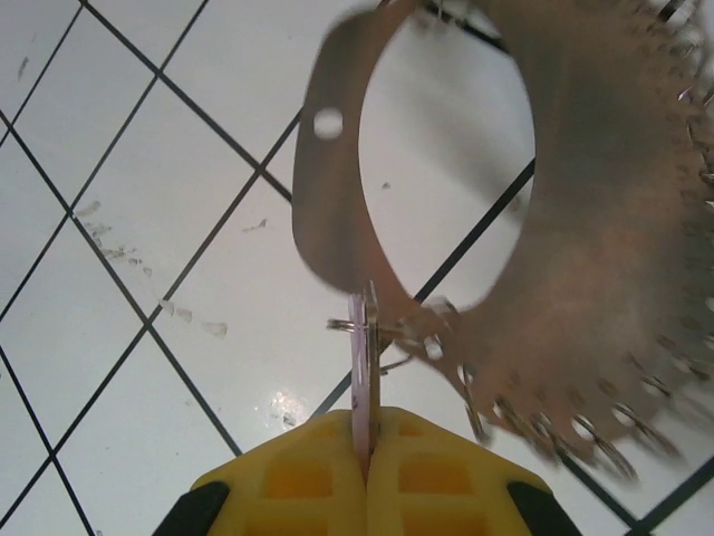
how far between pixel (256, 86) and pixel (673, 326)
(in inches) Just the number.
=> 7.9
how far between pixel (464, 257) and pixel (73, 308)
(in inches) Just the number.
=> 8.9
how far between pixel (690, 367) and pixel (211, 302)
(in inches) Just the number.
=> 7.4
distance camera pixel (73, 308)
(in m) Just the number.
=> 0.254
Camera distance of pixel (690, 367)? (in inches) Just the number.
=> 5.0
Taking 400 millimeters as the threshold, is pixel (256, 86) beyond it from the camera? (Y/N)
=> N
